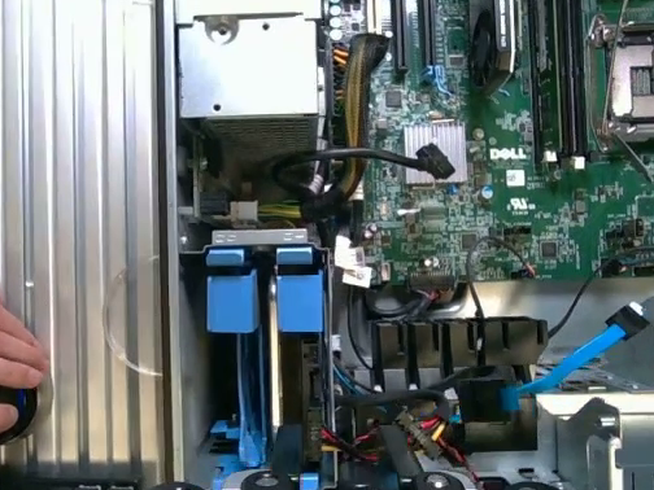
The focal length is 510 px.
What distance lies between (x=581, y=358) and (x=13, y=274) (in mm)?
402

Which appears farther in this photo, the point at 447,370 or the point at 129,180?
the point at 129,180

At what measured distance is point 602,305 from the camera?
39.5 centimetres

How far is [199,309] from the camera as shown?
0.255 m

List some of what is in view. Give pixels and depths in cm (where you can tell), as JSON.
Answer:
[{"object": "disk", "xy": [293, 375], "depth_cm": 24.0}, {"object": "grey power supply", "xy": [253, 77], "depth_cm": 22.9}, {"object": "blue data cable", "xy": [589, 348]}]

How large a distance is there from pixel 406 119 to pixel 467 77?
56mm

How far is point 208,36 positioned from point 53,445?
1.107ft

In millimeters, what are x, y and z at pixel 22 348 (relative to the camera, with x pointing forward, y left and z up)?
(358, 222, -75)

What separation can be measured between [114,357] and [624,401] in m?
0.350

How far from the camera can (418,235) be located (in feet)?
1.237

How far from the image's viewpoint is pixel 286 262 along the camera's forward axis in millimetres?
232

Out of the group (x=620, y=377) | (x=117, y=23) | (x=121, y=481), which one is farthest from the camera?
(x=117, y=23)

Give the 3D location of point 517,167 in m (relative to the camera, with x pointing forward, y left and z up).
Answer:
(0.382, -0.140, 0.057)

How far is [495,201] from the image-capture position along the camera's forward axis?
1.248ft

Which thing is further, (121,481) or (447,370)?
(121,481)

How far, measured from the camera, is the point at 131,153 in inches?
15.68

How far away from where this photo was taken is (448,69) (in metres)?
0.383

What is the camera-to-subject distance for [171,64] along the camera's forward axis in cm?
22.4
